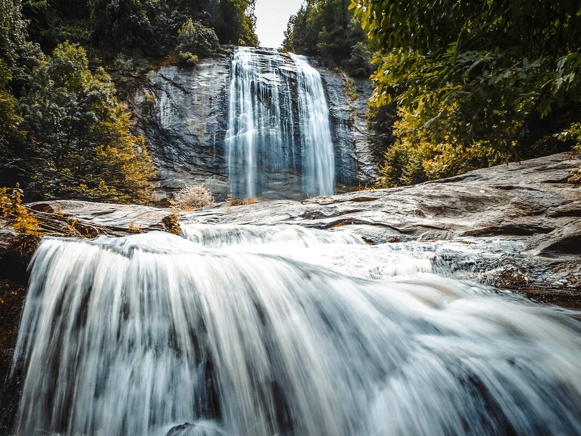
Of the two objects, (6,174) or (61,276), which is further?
(6,174)

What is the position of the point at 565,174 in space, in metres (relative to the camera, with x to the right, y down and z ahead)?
(6.85, -1.07, 6.60)

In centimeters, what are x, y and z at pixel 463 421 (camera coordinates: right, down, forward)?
(108, 127, 166)

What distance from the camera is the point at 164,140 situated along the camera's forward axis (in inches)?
695

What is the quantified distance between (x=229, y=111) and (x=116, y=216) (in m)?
14.0

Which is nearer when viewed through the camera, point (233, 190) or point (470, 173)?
point (470, 173)

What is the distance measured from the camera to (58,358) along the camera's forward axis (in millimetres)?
2098

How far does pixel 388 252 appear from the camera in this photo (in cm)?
487

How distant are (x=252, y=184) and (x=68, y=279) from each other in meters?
16.7

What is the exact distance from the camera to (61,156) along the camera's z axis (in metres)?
10.2

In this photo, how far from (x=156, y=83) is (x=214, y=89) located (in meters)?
3.57

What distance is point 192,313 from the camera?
7.98 feet

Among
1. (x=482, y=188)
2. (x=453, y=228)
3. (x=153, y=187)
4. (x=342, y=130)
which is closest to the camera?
(x=453, y=228)

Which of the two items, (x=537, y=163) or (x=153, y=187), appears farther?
(x=153, y=187)

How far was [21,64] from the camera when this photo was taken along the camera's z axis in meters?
12.2

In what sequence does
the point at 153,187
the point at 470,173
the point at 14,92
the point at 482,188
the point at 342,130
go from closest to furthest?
the point at 482,188
the point at 470,173
the point at 14,92
the point at 153,187
the point at 342,130

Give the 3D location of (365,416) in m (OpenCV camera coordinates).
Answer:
(0.52, 1.36, 1.84)

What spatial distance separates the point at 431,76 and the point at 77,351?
158 inches

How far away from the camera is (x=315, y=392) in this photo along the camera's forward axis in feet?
6.68

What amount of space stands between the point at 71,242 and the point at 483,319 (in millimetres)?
4004

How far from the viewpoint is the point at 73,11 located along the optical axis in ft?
64.1

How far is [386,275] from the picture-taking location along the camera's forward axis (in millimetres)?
3969

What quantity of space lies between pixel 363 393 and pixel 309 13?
31923 millimetres
